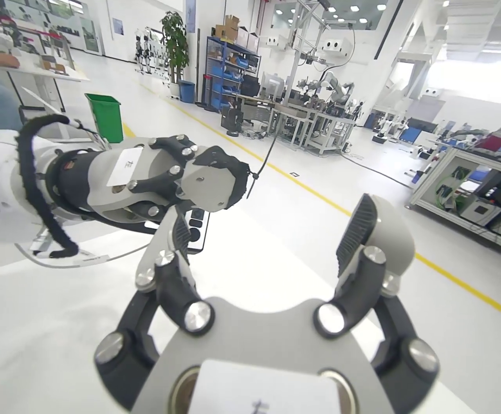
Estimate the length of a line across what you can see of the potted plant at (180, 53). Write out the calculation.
Physical span ≈ 48.9 cm
Edges: (167, 55), (188, 52)
Span in pixels = √((188 - 167)² + (55 - 52)²) = 21 px
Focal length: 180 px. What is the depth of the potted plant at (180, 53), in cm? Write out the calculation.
Depth = focal length · physical span / span in pixels = 180 · 48.9 / 21 = 419.1 cm
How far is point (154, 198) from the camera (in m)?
0.135
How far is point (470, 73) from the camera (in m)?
4.218
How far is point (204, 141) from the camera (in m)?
2.892
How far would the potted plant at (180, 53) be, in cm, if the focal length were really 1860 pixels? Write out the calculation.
Depth = focal length · physical span / span in pixels = 1860 · 48.9 / 21 = 4331.1 cm
